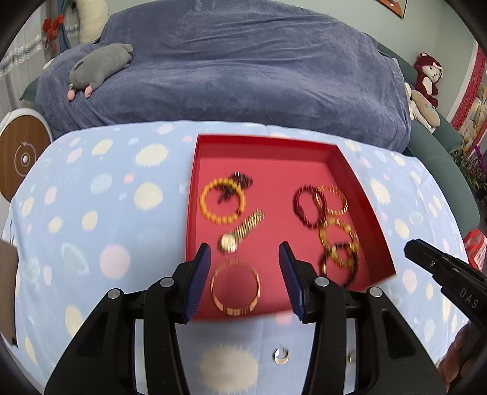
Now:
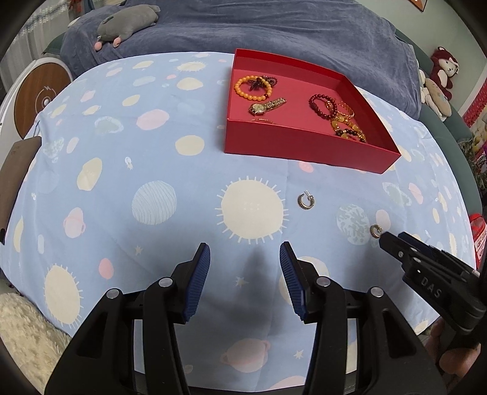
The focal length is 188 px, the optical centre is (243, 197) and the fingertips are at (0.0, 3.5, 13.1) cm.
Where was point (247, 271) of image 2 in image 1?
out of view
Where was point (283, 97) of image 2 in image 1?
[260, 206]
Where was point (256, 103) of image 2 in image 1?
[226, 231]
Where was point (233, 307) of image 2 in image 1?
out of view
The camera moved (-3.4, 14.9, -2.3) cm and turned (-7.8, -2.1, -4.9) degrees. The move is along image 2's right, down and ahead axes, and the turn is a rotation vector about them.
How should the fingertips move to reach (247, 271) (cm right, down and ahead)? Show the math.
Same point in image 1: out of view, so can't triangulate
Depth ≈ 15.0 cm
Right of the camera ≈ 0.3 cm
Down from the camera ≈ 6.2 cm
Offset = (right, down, depth) − fingertips = (0.3, 6.2, 15.0) − (0.0, 3.5, 13.1) = (0.3, 2.7, 1.9) cm
Would the fingertips close on that exact spot? no
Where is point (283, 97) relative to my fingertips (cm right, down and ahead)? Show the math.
Same point in image 1: (260, 206)
Lens distortion: too large to triangulate
Depth ≈ 28.4 cm
Right of the camera ≈ 6.7 cm
Down from the camera ≈ -17.3 cm
Offset = (right, down, depth) − fingertips = (6.7, -17.3, 28.4) − (0.0, 3.5, 13.1) = (6.7, -20.8, 15.3) cm
Would the fingertips close on that exact spot? no
